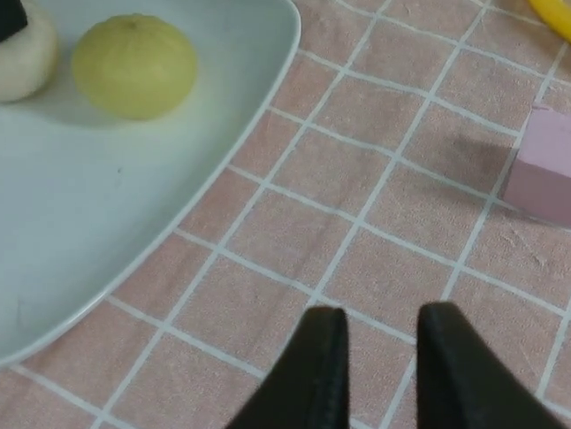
### Suppose the yellow bun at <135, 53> is rotated so it points at the pink cube at <555, 171>. Does it then point left or right in the camera's view?
right

### Suppose I rotate this shot 90° clockwise to make it portrait. Will the yellow bun sit lower or higher in the frame than the pink cube at <555, 171>?
higher

